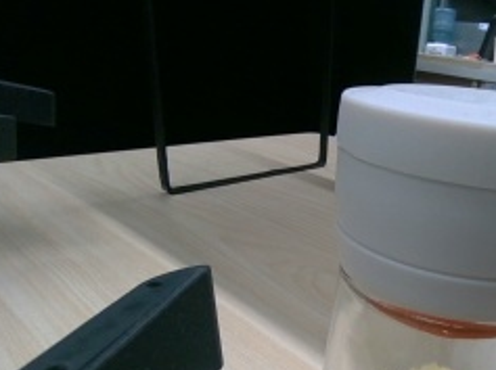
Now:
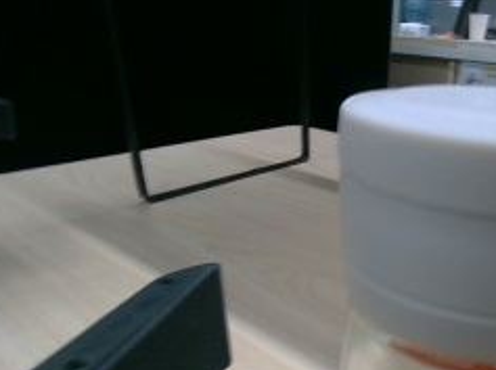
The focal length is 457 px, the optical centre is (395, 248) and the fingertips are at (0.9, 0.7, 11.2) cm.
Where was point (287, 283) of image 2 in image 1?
[294, 276]
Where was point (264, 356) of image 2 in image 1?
[266, 340]
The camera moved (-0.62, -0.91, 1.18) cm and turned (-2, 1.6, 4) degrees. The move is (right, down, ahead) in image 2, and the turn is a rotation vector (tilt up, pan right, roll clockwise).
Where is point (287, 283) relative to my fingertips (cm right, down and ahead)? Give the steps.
Match in image 1: (294, 276)
Lens distortion: small
Corrected for the turn = (294, 276) rotated by (2, -1.6, -4) degrees = (282, 268)
Parallax in y = 268 - 283 = -15 px
Pixels from centre = 268 - 248 = 20 px
Depth = (focal length * move down - pixels from centre * move ahead) / parallax = (457 * (-0.91) - 20 * 1.18) / (-15) = (-415.87 - 23.6) / (-15) = -439.47 / (-15) = 29.3 cm
Right of the camera = (x - centre x) * depth / focal length = (287 - 395) * 29.3 / 457 = -6.9 cm
Down from the camera = (y - centre y) * depth / focal length = (283 - 248) * 29.3 / 457 = 2.2 cm
From the fingertips = (right, down, depth) - fingertips = (-6.9, 2.2, 29.3) - (0.9, 0.7, 11.2) = (-7.8, 1.5, 18.1) cm
Between the fingers? no
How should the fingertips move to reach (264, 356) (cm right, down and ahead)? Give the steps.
Match in image 1: (266, 340)
Lens distortion: small
Corrected for the turn = (266, 340) rotated by (2, -1.6, -4) degrees = (259, 333)
Parallax in y = 333 - 356 = -23 px
Pixels from centre = 333 - 248 = 85 px
Depth = (focal length * move down - pixels from centre * move ahead) / parallax = (457 * (-0.91) - 85 * 1.18) / (-23) = (-415.87 - 100.3) / (-23) = -516.17 / (-23) = 22.4 cm
Right of the camera = (x - centre x) * depth / focal length = (264 - 395) * 22.4 / 457 = -6.4 cm
Down from the camera = (y - centre y) * depth / focal length = (356 - 248) * 22.4 / 457 = 5.3 cm
From the fingertips = (right, down, depth) - fingertips = (-6.4, 5.3, 22.4) - (0.9, 0.7, 11.2) = (-7.3, 4.6, 11.2) cm
Between the fingers? no
